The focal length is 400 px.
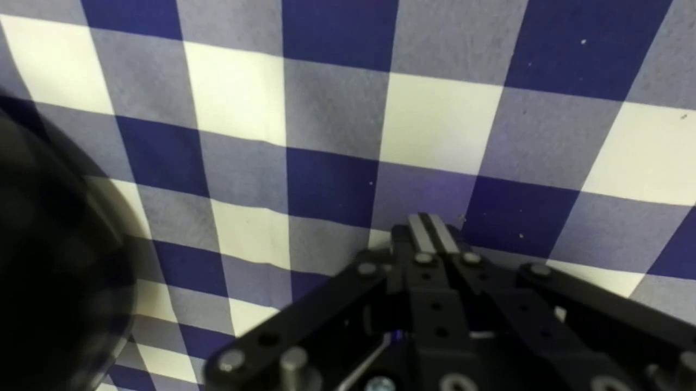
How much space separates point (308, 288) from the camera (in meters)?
0.237

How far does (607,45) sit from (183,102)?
17.3 cm

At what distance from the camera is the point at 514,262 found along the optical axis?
0.197 metres

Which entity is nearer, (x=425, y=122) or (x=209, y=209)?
(x=425, y=122)

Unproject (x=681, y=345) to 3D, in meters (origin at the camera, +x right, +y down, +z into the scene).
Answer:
(0.078, 0.035, 0.094)

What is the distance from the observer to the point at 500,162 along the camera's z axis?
0.559 feet

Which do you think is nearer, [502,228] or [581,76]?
[581,76]

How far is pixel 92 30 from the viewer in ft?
0.568

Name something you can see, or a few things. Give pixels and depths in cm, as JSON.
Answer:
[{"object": "dark pot", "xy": [57, 260], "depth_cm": 18.9}]

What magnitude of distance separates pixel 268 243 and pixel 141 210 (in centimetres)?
7.7

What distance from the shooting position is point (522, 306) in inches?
3.91

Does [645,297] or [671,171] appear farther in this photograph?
[645,297]

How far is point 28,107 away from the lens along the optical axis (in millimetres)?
203

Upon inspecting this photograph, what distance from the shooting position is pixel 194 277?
253mm

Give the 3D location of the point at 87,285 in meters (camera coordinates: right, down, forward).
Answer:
(-0.133, 0.045, 0.204)

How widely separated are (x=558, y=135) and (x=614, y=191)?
0.037m

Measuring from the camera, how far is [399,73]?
158 millimetres

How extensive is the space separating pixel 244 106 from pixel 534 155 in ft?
0.416
